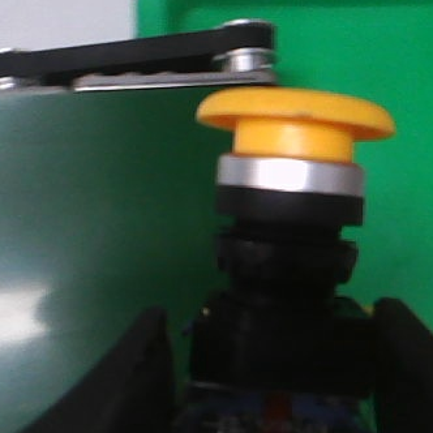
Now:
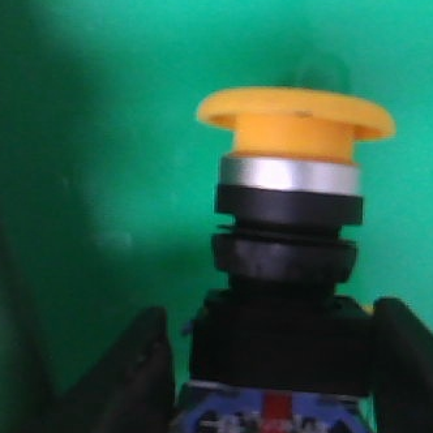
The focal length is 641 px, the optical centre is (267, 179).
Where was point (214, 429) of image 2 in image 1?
moved
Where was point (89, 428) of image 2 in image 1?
on the gripper
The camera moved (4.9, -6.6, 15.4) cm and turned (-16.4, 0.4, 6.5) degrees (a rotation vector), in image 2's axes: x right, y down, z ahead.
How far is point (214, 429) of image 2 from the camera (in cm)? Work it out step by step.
In image 1: it moved, so can't triangulate
Depth ≈ 10.0 cm
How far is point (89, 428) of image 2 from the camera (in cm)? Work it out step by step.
In image 1: it moves with the camera, so can't triangulate
Depth ≈ 7.6 cm
